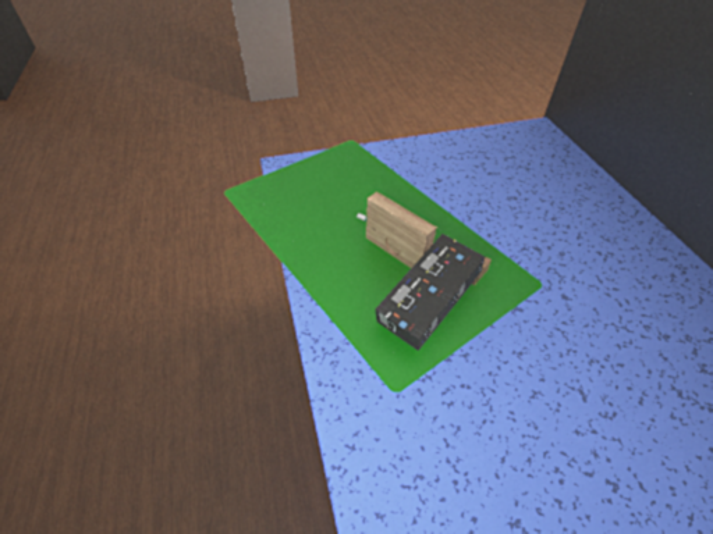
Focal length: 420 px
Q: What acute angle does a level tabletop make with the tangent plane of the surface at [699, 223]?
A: Approximately 90 degrees
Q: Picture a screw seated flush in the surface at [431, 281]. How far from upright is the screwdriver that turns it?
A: Approximately 10 degrees
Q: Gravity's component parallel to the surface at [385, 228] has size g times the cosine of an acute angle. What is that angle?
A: Approximately 0 degrees
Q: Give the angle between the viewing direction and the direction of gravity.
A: Approximately 41 degrees
